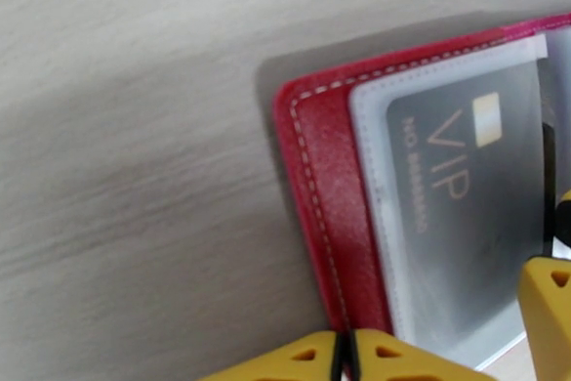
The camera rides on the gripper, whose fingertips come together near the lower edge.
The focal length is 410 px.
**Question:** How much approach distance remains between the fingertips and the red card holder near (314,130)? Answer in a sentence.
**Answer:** The approach-axis offset between the TCP and the red card holder near (314,130) is 0.011 metres.

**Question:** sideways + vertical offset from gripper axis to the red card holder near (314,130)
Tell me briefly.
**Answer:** Go 0.005 metres to the left and 0.054 metres up.

